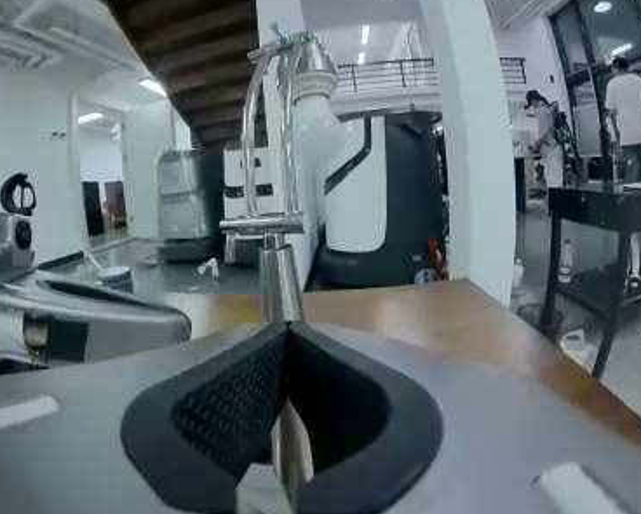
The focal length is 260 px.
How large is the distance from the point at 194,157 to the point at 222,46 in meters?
1.003

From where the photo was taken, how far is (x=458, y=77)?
796 millimetres

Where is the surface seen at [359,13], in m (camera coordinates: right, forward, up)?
(1.025, 4.120, 5.126)

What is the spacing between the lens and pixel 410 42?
481.8 cm

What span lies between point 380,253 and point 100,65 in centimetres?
361.3

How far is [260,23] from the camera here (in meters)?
0.954

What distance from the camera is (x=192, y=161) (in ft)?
6.518

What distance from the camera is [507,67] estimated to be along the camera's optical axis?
460.8cm

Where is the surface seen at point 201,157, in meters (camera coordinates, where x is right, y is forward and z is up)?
(-1.036, 2.012, 0.829)

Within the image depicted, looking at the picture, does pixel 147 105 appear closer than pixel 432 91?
Yes

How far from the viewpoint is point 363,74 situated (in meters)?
5.059

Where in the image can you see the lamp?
(281, 190)

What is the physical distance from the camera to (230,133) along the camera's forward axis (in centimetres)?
254.2

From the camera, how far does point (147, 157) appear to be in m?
2.843

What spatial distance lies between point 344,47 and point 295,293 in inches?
276.31

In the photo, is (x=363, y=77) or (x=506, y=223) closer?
(x=506, y=223)

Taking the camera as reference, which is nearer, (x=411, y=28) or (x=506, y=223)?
(x=506, y=223)

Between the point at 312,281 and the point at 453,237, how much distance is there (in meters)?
0.873
